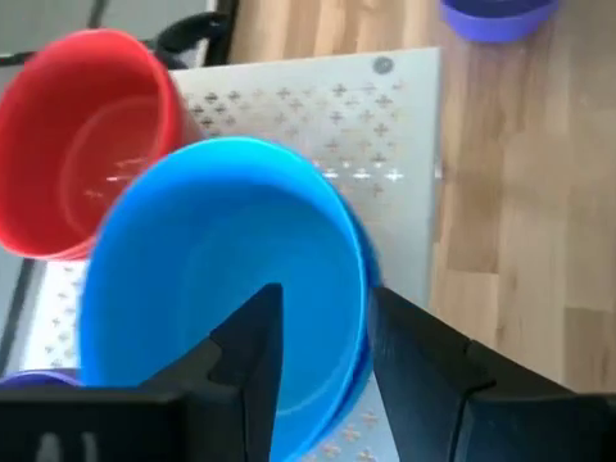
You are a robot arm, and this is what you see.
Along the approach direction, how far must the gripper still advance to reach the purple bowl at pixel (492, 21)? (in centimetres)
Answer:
25.1 cm
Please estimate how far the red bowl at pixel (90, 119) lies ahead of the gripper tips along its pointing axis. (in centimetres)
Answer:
14.8 cm
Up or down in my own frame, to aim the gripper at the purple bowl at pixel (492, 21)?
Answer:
up
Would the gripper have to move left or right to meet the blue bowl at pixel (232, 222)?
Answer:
left
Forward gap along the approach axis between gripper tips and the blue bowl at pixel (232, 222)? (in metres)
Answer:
0.079 m
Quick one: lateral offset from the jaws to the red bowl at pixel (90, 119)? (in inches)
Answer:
left 5.0 in
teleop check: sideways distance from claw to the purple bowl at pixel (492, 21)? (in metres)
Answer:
right 0.138 m
